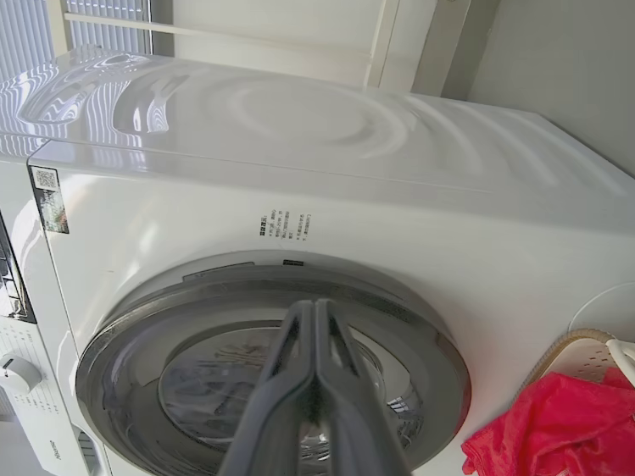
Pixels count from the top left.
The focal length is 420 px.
Prompt: How far from the machine near (353,187) is the point at (511,426)? I need it in metres. Round it. Leave out the unit.
Response: 0.36

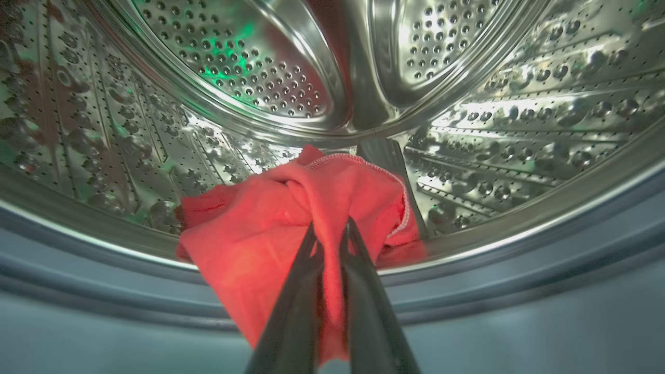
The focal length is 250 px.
Prompt: How far from the point at (99,255) is the point at (141,275)? I need it in metres. Round it. Leave out the unit.
Response: 0.02

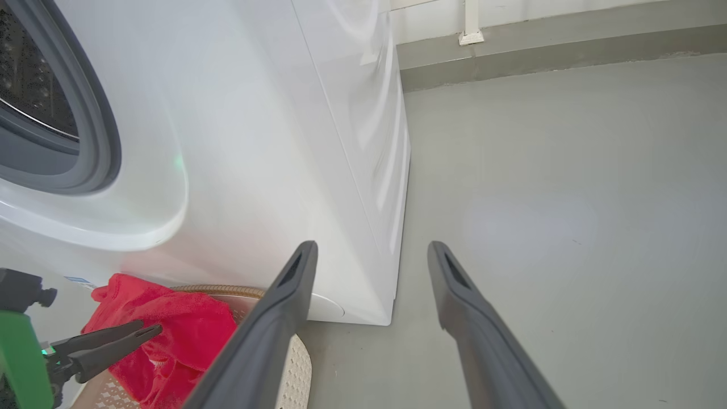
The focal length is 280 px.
Prompt: How far from the point at (147,57) is the wall skirting near (539,57)? I need it in metres. Round it. Leave out the unit.
Response: 0.98

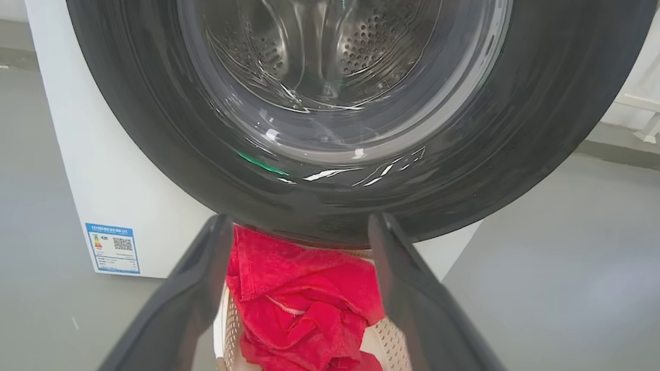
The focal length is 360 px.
Prompt: How far from the clothes near (300,317) is the point at (605,338)? I need it in metres. Round it. Leave out the unit.
Response: 0.78

